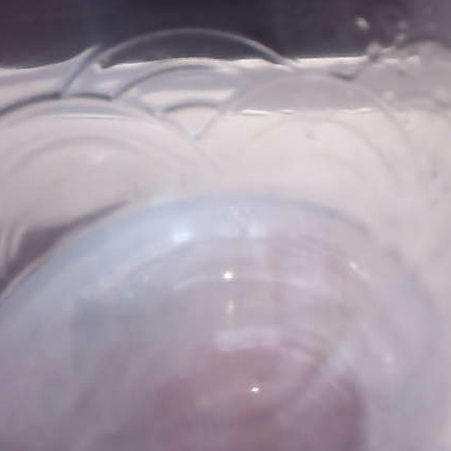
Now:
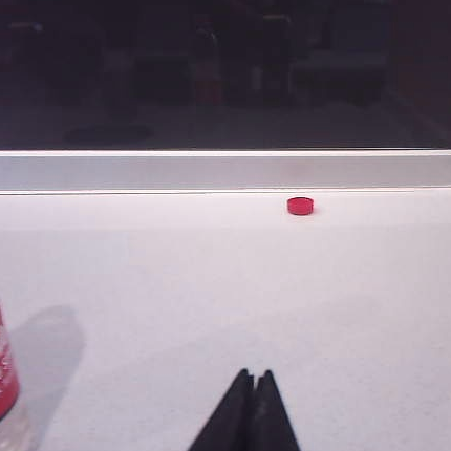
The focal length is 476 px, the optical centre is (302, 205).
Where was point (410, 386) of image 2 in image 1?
out of view
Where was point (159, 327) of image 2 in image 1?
out of view
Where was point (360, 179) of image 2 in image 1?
out of view
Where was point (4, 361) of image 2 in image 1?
out of view
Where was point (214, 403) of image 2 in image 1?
out of view
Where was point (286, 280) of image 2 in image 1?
out of view
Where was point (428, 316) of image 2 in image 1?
out of view
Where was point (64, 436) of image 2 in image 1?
out of view
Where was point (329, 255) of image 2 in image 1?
out of view
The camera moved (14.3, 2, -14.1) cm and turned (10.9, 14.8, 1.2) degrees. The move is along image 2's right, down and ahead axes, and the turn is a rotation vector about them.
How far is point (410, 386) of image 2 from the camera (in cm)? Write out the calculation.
Match in image 1: out of view, so can't triangulate
Depth ≈ 30.1 cm
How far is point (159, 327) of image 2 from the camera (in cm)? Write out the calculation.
Match in image 1: out of view, so can't triangulate
Depth ≈ 35.6 cm
